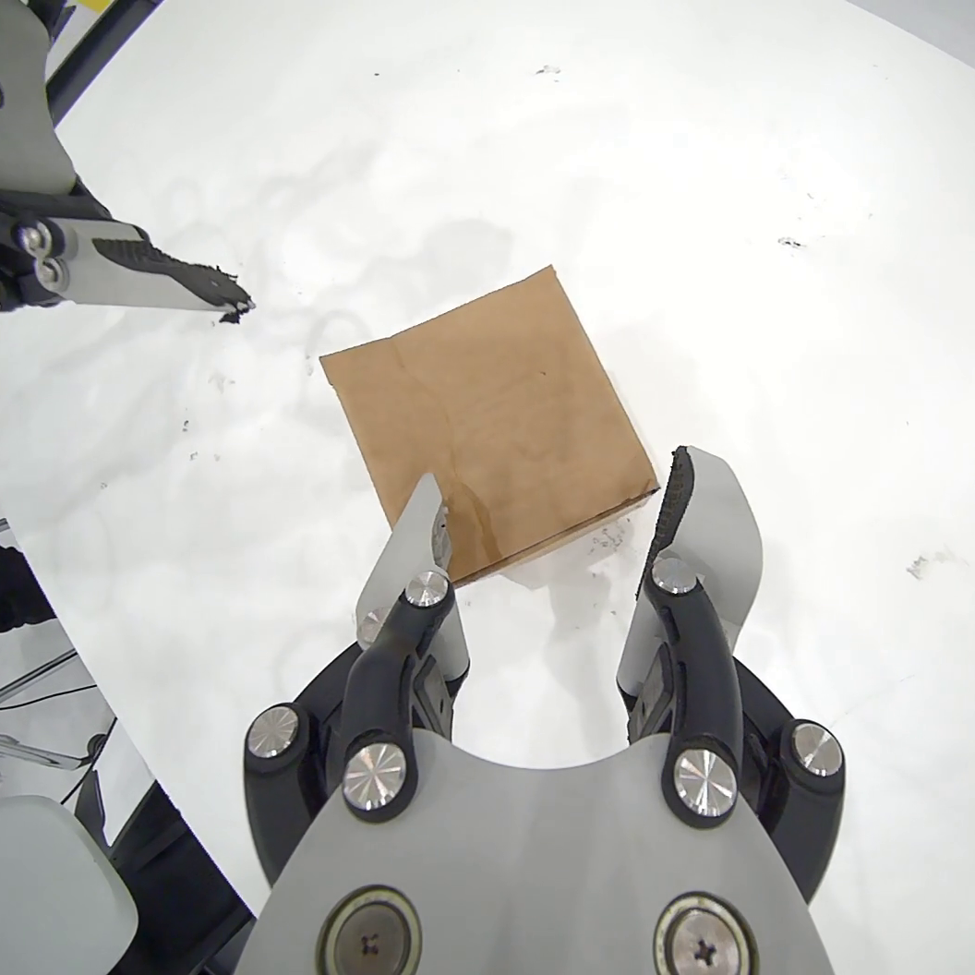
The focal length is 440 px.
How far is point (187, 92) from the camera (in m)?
0.309
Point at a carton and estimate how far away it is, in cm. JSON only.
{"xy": [494, 425], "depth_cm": 13.0}
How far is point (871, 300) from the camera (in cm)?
19.6
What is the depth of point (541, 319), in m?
0.133
